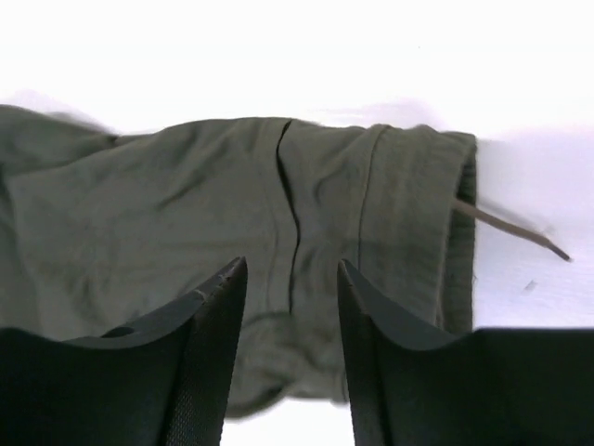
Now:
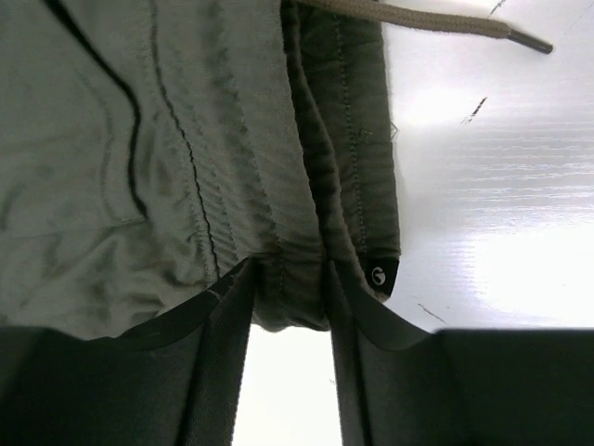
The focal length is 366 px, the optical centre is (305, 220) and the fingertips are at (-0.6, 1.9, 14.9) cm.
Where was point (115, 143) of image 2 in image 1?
[279, 257]
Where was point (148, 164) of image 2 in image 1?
[302, 275]
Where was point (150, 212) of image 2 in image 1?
[295, 308]
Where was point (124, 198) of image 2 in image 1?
[282, 295]
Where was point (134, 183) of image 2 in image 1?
[292, 287]
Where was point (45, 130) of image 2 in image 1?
[224, 237]
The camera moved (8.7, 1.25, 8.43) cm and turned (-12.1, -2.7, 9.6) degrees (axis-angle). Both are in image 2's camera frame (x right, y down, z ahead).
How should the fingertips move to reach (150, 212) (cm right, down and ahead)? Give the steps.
In image 1: (295, 308)
Lens distortion: small
Corrected for the turn = (295, 308) rotated by (12.1, 2.7, -9.6) degrees = (320, 228)
Parallax in x = 320 - 150 = 170 px
Pixels from centre = 320 - 305 = 15 px
Depth = (focal length * move right - pixels from centre * move ahead) / parallax = (366 * 8.7 - 15 * 8.43) / 170 = (3184.2 - 126.45) / 170 = 3057.75 / 170 = 18.0 cm
Right of the camera = (x - centre x) * depth / focal length = (150 - 305) * 18.0 / 366 = -7.6 cm
Down from the camera = (y - centre y) * depth / focal length = (212 - 220) * 18.0 / 366 = -0.4 cm
Offset = (right, down, depth) - fingertips = (-7.6, -0.4, 18.0) - (-0.6, 1.9, 14.9) = (-7.0, -2.3, 3.1) cm
Between the fingers? no
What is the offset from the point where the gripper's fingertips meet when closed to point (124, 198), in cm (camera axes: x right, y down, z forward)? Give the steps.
In image 1: (282, 295)
Lens distortion: small
Corrected for the turn = (282, 295) rotated by (12.1, 2.7, -9.6) degrees = (306, 218)
Parallax in x = 306 - 124 = 182 px
Pixels from centre = 306 - 305 = 1 px
Depth = (focal length * move right - pixels from centre * move ahead) / parallax = (366 * 8.7 - 1 * 8.43) / 182 = (3184.2 - 8.43) / 182 = 3175.77 / 182 = 17.4 cm
Right of the camera = (x - centre x) * depth / focal length = (124 - 305) * 17.4 / 366 = -8.6 cm
Down from the camera = (y - centre y) * depth / focal length = (198 - 220) * 17.4 / 366 = -1.0 cm
Offset = (right, down, depth) - fingertips = (-8.6, -1.0, 17.4) - (-0.6, 1.9, 14.9) = (-8.0, -2.9, 2.5) cm
Between the fingers? no
